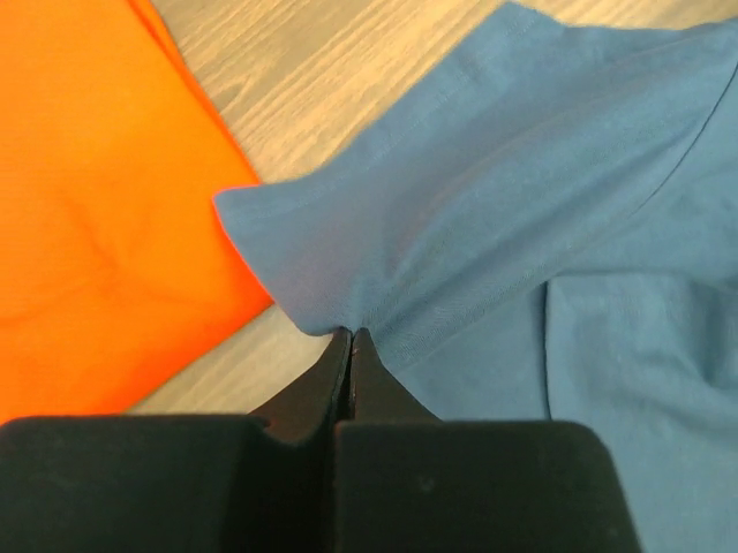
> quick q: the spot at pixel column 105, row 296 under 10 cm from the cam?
No
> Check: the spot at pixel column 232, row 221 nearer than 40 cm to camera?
Yes
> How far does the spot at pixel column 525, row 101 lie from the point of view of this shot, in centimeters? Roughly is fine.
Estimated at 23 cm.
